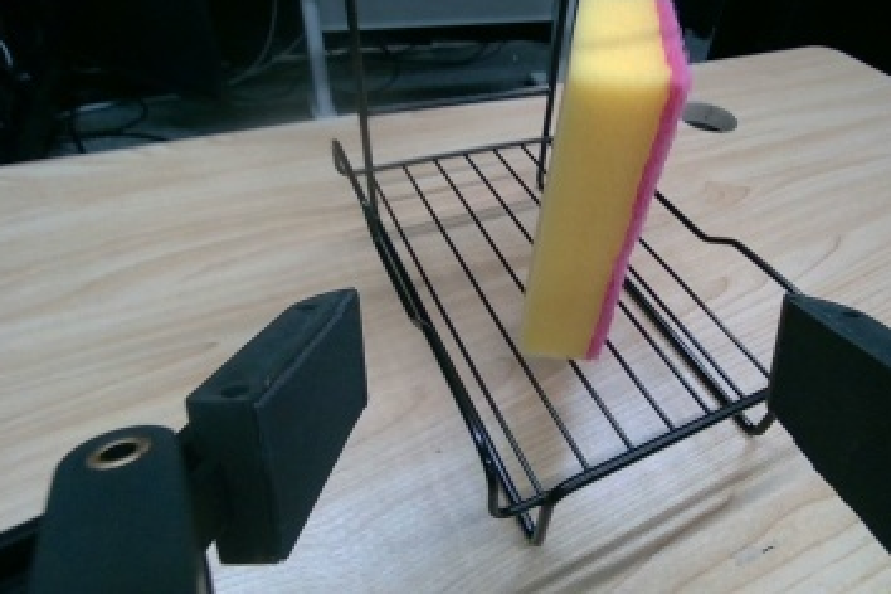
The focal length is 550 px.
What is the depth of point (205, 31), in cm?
122.3
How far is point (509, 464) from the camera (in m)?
0.213
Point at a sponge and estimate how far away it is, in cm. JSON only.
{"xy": [630, 76], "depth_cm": 13.3}
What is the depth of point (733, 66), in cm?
51.3
